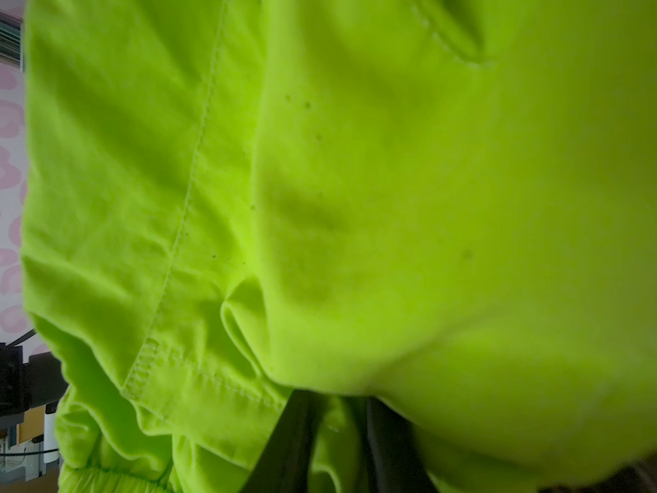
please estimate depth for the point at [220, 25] That's 75 millimeters.
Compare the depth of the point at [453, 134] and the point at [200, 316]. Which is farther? The point at [200, 316] is further away.
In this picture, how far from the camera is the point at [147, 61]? Maybe 82 millimeters.
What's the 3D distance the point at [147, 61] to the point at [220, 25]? Approximately 25 millimeters.
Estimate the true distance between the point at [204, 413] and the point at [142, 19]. approx 119 millimeters
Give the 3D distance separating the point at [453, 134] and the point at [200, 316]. Just about 96 millimeters.
